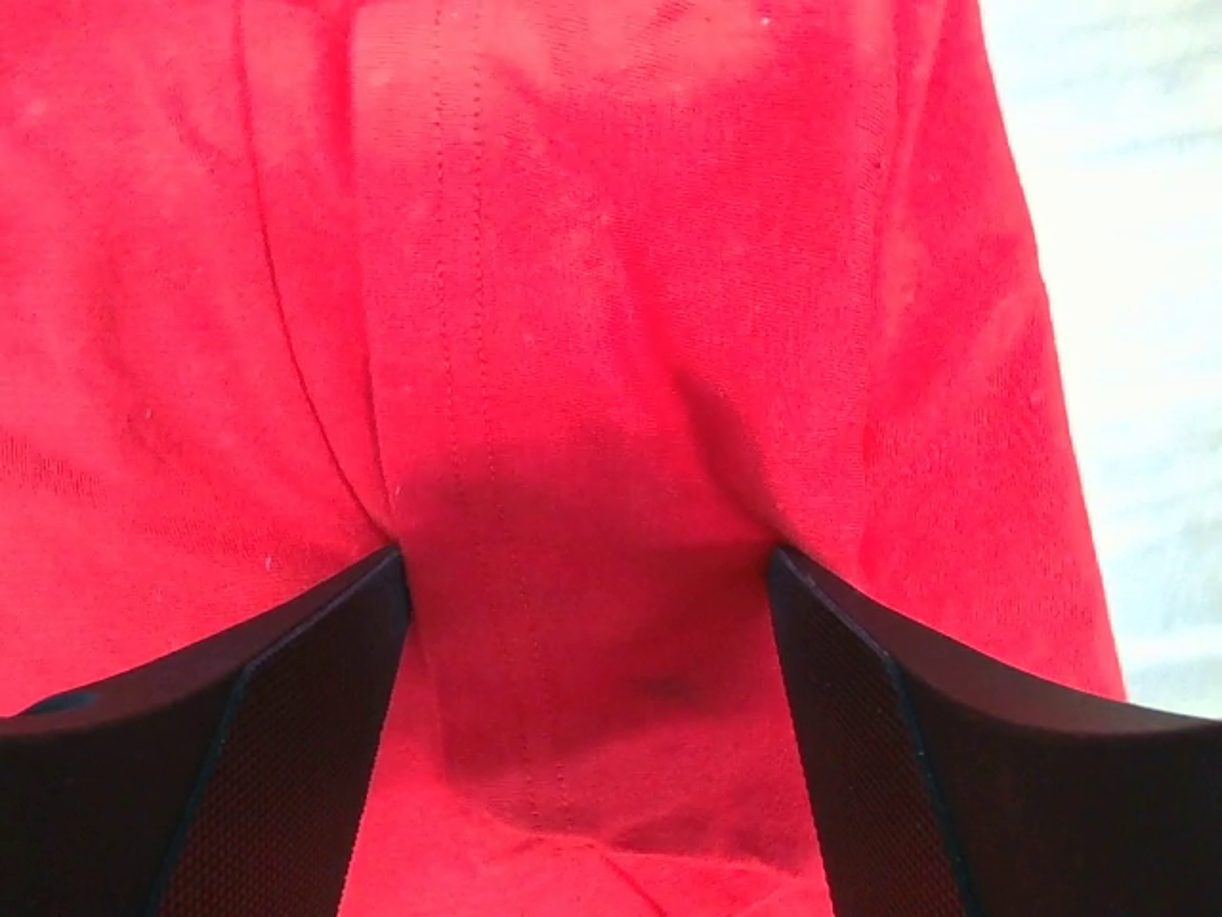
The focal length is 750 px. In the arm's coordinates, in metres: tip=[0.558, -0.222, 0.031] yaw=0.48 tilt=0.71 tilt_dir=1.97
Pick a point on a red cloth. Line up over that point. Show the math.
Red cloth: at (583, 300)
Spot straight below the gripper: (584, 561)
Error right in the picture ≈ 0.000 m
Error up in the picture ≈ 0.051 m
Picture right, in the arm's axes = (cos(yaw), sin(yaw)) = (cos(0.48), sin(0.48)) = (0.887, 0.462)
Picture up, in the arm's axes = (-sin(yaw), cos(yaw)) = (-0.462, 0.887)
Move = error right · picture right + error up · picture up = 0.000 · (0.887, 0.462) + 0.051 · (-0.462, 0.887) = (-0.024, 0.045) m
New position = tip + move = (0.558, -0.222) + (-0.024, 0.045) = (0.534, -0.177) m
Length of the move = √((-0.024)² + 0.045²) = 0.051 m
Lined up to begin with (within 0.02 m)? 0.051 ≥ 0.02, so no
